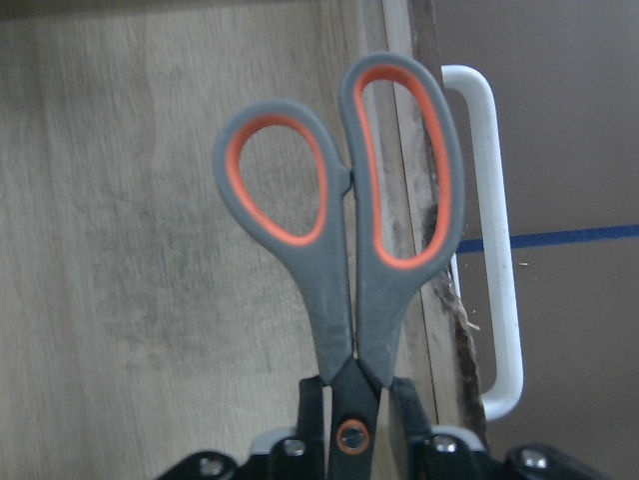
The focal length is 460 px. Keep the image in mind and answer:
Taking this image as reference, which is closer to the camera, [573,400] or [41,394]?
[41,394]

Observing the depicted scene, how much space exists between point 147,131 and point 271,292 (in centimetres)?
10.2

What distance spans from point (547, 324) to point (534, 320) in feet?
0.04

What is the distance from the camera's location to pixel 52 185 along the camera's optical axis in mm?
227

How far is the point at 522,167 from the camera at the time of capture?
353 mm

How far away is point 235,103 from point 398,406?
167 millimetres

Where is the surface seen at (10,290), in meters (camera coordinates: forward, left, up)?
(0.227, 0.152, -0.024)

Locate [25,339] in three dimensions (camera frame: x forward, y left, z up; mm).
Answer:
(229, 146, -48)

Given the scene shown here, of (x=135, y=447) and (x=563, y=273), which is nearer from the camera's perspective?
(x=135, y=447)

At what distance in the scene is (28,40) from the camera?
0.734ft

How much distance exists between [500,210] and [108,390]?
0.694 feet

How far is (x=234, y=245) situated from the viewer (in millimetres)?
238

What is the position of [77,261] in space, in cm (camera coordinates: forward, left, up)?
(22.9, 12.0, -1.0)

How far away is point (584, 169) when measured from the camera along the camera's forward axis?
353mm

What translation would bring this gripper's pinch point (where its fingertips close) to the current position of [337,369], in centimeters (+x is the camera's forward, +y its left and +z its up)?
(-1.7, 0.7, 1.8)

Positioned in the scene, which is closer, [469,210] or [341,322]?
[341,322]

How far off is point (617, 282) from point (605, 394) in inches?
3.53

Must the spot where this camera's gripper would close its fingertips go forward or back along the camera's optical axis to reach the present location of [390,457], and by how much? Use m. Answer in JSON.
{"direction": "forward", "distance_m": 0.056}

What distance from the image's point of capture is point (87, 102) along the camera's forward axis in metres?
0.23

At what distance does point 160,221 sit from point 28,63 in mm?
98

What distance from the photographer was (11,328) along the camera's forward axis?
0.23m

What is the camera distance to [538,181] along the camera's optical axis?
0.35 metres

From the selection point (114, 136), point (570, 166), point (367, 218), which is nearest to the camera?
point (367, 218)

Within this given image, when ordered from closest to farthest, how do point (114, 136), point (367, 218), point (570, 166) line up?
point (367, 218)
point (114, 136)
point (570, 166)

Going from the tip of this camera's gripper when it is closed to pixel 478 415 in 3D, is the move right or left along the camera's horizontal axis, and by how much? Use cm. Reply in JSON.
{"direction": "right", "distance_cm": 5.2}

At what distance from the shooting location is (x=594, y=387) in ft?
1.20

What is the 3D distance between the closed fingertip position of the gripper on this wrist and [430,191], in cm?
8.7
